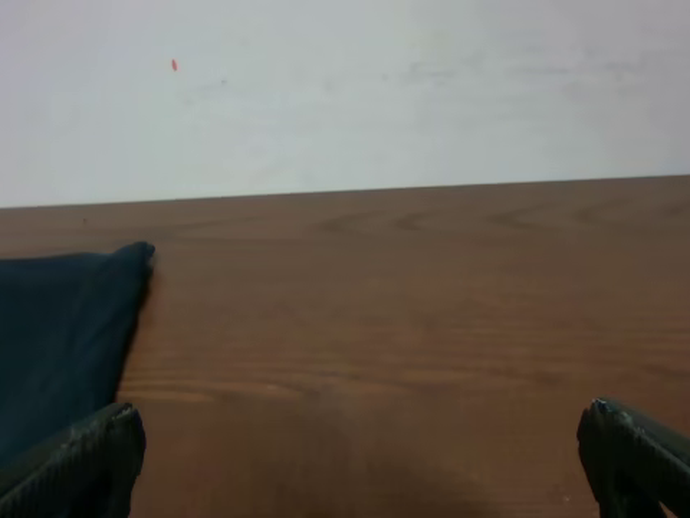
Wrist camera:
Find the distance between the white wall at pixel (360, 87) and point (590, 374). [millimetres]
Somewhere around 405 millimetres.
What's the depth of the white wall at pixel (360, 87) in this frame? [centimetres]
56 centimetres from the camera.
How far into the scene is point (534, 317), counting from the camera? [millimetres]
Roughly 377 millimetres.
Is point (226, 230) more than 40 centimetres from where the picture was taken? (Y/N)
Y
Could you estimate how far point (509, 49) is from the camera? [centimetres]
Maybe 54 centimetres.
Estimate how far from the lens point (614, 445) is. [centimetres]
Somewhere near 8 centimetres.
